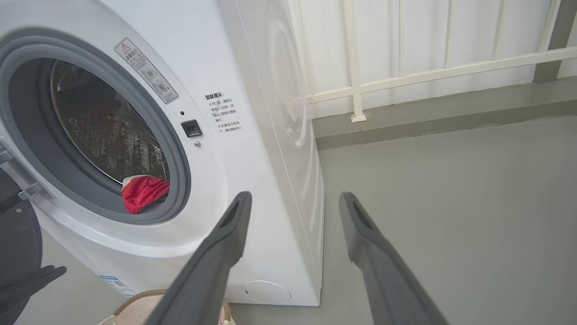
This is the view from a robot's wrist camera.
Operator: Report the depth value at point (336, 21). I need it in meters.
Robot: about 0.871m
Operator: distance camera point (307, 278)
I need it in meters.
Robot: about 0.399m
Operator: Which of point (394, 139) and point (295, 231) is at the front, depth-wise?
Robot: point (295, 231)
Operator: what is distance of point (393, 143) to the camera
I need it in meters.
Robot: about 0.979m
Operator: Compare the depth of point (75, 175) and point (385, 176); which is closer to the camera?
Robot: point (75, 175)
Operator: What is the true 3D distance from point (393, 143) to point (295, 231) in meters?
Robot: about 0.802m
